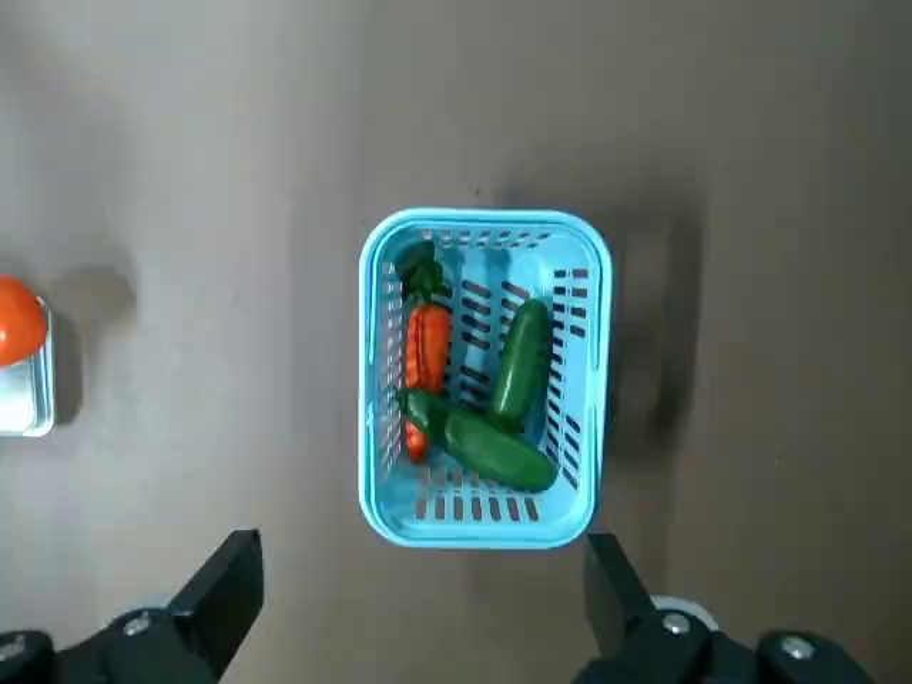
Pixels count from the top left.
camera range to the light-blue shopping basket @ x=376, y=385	17.7 inches
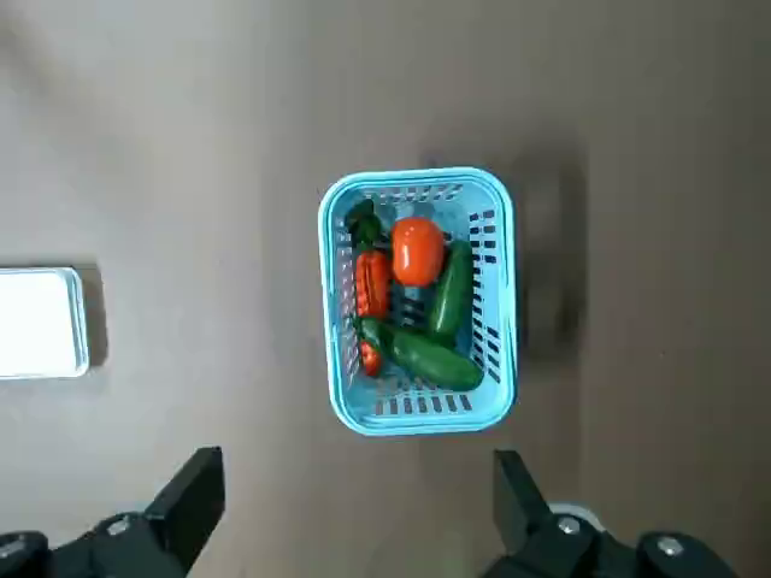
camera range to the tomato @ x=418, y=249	21.6 inches
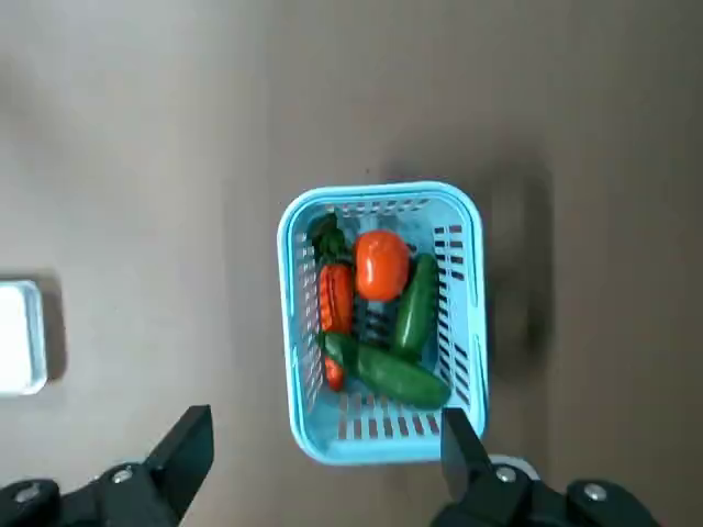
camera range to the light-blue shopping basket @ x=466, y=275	17.0 inches
